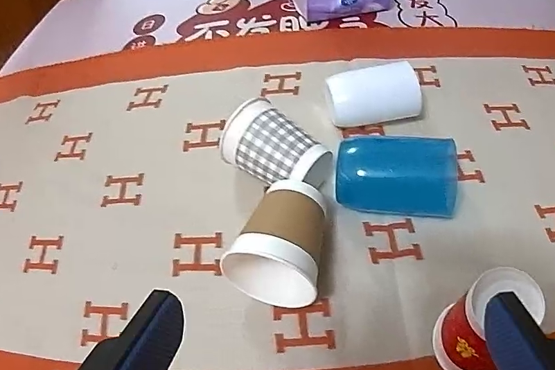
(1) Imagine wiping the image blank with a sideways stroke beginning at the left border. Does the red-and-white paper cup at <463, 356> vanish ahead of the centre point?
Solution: no
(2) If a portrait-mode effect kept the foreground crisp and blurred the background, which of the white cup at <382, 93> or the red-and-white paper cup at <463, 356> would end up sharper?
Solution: the red-and-white paper cup
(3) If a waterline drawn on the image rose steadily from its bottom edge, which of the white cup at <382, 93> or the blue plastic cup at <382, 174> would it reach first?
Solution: the blue plastic cup
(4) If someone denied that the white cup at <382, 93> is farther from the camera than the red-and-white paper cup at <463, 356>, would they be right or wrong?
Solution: wrong
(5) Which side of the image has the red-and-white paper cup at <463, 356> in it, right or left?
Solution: right
